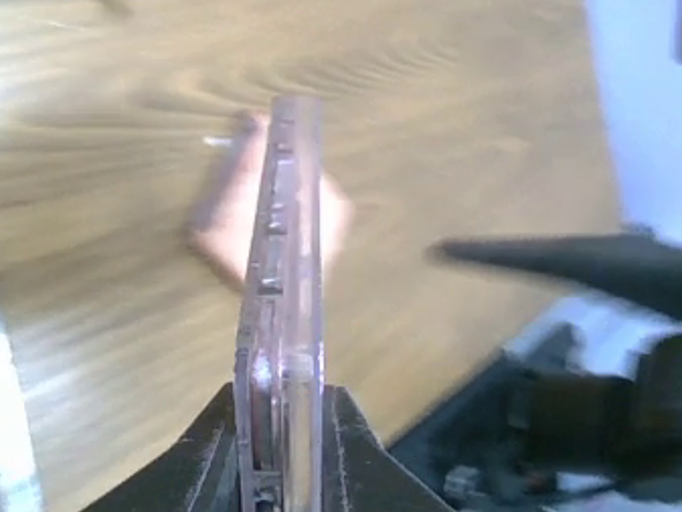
**does the camera sit more than 230 millimetres from the point at (533, 173)**
Yes.

**Give me the depth of the point at (308, 166).**
Approx. 175 millimetres.

**From where this photo was taken, how far away is the point at (122, 338)?**
Approx. 278 millimetres.

**Which one is more distant from the lens: the point at (498, 150) or the point at (290, 490)?**
The point at (498, 150).

**Is the point at (391, 367) or the point at (160, 502) the nearer one?**
The point at (160, 502).

**Please determine how far apart the point at (122, 338) and the point at (308, 166) are.**
Approx. 134 millimetres.

